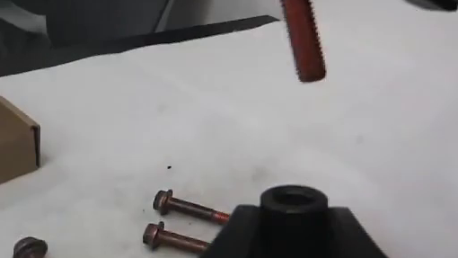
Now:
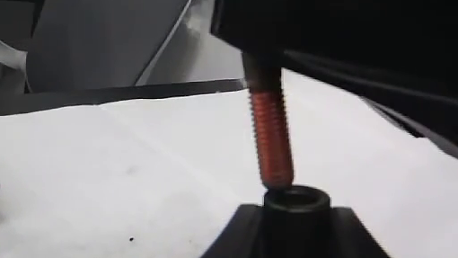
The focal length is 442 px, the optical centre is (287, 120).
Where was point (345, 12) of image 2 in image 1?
out of view
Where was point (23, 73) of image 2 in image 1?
[45, 35]
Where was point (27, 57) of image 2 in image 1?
[46, 20]
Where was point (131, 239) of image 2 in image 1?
[169, 167]
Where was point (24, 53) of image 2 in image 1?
[43, 17]
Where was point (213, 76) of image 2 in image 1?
[229, 16]
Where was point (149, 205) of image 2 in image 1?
[181, 137]
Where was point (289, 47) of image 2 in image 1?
moved
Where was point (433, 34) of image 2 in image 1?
moved
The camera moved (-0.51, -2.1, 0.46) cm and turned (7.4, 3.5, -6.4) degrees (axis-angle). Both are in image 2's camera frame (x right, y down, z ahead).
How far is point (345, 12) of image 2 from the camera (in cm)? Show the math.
In image 1: out of view, so can't triangulate
Depth: about 9.9 cm
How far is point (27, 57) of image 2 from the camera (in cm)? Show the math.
In image 1: (46, 20)
Lens distortion: small
With the camera's turn undone = (46, 20) rotated by (-7.4, -3.5, 6.4) degrees = (26, 48)
Disparity in y = 48 - 57 = -9 px, too small to triangulate
Depth: about 112.7 cm
